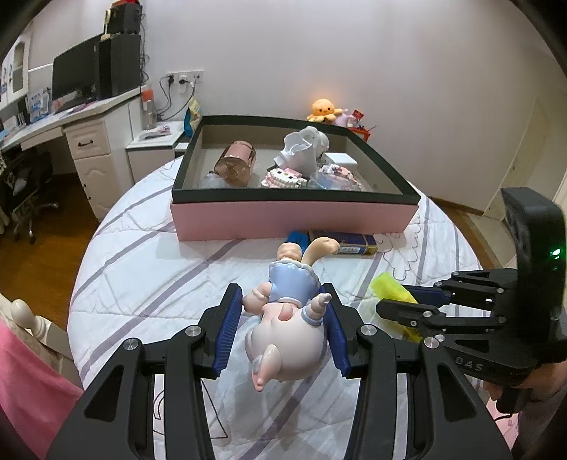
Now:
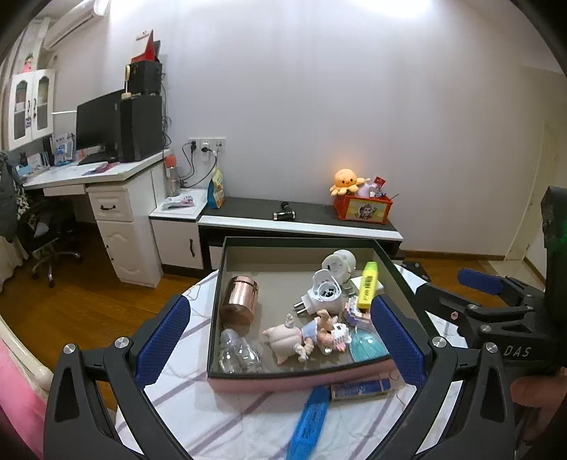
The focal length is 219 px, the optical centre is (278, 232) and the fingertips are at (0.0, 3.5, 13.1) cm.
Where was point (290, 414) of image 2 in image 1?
[262, 262]
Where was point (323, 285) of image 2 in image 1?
[295, 146]
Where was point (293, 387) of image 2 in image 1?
[266, 233]
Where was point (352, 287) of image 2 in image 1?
[325, 159]
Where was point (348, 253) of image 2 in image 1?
[321, 133]
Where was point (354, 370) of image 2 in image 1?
[334, 207]
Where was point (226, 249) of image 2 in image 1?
[202, 125]
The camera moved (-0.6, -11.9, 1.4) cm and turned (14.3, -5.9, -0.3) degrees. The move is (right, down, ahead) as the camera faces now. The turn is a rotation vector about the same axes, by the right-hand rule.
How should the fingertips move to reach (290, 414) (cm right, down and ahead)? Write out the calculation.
Same point in image 1: (262, 262)
Lens distortion: too large to triangulate
Depth by eye: about 17.2 cm
Right of the camera: about 1.3 cm
Down from the camera: about 19.4 cm
Offset = (right, down, depth) - fingertips = (1.3, 19.4, 17.2) - (0.0, 3.5, 13.1) = (1.3, 15.9, 4.1) cm
Is that point where the fingertips would close? no
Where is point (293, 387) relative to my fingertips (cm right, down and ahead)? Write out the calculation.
Same point in image 1: (266, 233)
Lens distortion: too large to triangulate
Depth by eye: about 19.1 cm
Right of the camera: about 1.6 cm
Down from the camera: about 16.7 cm
Offset = (right, down, depth) - fingertips = (1.6, 16.7, 19.1) - (0.0, 3.5, 13.1) = (1.6, 13.2, 6.0) cm
Is that point where the fingertips would close? no
